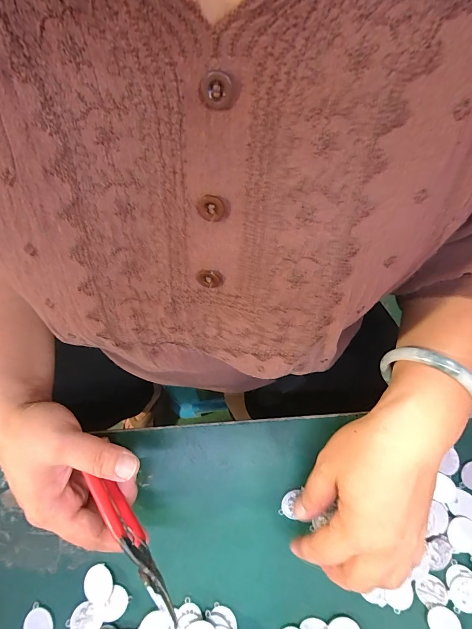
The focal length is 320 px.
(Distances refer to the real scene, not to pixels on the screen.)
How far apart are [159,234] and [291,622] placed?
300 millimetres

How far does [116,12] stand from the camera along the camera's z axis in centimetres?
11.9

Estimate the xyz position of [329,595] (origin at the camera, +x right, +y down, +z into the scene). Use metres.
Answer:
(0.072, 0.220, 0.246)

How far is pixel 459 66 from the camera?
5.02 inches

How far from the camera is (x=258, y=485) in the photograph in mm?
269

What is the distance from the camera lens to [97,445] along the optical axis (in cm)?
20.6

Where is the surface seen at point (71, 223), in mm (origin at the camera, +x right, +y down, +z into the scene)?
(-80, -44, 155)

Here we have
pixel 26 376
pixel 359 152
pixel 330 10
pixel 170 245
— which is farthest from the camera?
pixel 26 376

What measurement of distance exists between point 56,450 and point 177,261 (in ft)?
0.472

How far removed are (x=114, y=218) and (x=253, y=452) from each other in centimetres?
21.9

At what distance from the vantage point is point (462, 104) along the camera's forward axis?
134 mm

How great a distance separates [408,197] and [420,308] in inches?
5.31

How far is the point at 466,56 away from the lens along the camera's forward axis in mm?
126

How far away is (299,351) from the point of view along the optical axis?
0.676 ft

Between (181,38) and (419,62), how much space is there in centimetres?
9.0

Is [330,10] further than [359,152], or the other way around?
[359,152]

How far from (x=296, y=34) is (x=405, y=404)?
0.656 ft

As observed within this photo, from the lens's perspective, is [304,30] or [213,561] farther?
[213,561]

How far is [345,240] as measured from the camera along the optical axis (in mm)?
158

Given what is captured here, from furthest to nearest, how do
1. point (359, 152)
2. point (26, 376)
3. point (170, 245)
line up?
point (26, 376), point (170, 245), point (359, 152)

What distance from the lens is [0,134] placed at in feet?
0.456

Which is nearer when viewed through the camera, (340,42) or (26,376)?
(340,42)

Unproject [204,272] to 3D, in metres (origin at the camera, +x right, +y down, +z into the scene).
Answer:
(-0.017, -0.022, 0.170)
